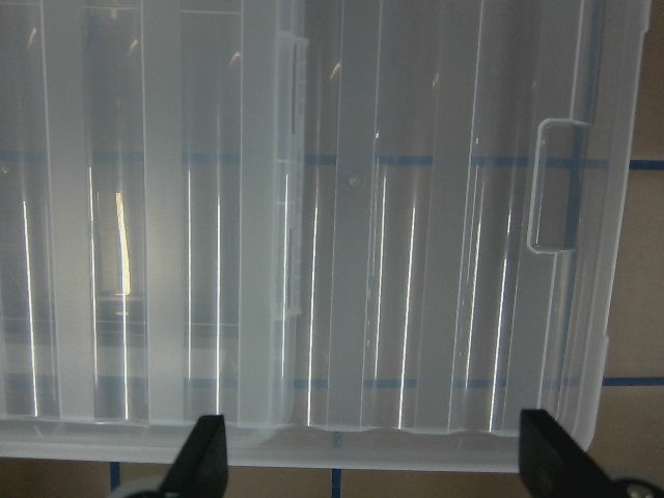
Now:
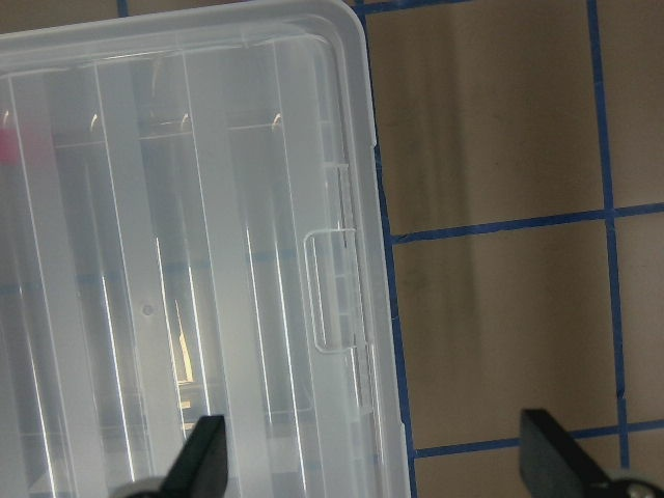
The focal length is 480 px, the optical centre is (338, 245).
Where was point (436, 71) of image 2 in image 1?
out of view
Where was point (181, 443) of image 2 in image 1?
[90, 344]
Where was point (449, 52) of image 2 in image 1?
out of view
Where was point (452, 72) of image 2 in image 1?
out of view
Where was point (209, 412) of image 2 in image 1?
[125, 315]
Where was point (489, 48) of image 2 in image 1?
out of view
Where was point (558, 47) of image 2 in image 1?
out of view
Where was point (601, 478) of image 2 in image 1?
on the gripper
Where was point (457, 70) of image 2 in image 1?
out of view
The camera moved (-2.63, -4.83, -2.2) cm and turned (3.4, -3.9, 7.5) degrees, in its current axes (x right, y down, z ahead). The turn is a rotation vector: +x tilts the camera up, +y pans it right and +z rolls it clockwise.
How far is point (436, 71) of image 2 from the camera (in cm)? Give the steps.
Match in image 1: out of view, so can't triangulate
Depth ≈ 49.7 cm
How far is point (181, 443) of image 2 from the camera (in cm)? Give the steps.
Match in image 1: (90, 344)
Lens distortion: small
With the camera's turn undone = (90, 344) rotated by (-3.4, 3.9, -7.5) degrees = (143, 400)
Parallax in y = 400 - 443 = -43 px
Pixels from centre = 400 - 245 = 155 px
Depth = (focal length × move down - pixels from centre × move ahead) / parallax = (480 × (-4.83) - 155 × (-2.2)) / (-43) = (-2318.4 - (-341)) / (-43) = -1977.4 / (-43) = 46.0 cm
